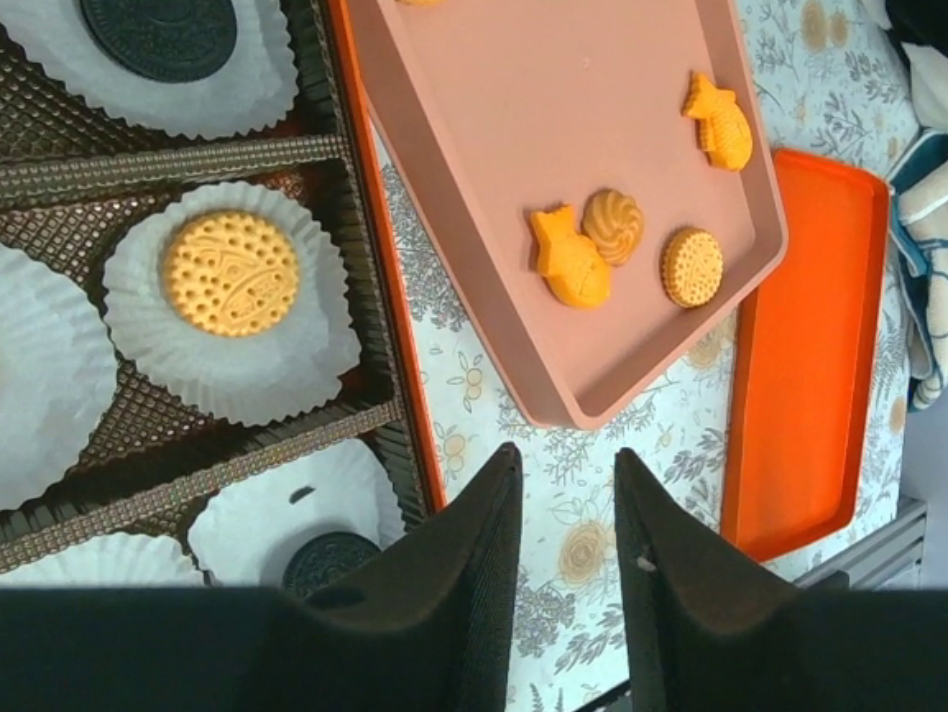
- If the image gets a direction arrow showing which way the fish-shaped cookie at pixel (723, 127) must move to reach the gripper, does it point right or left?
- Left.
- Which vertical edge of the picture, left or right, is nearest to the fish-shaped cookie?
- Right.
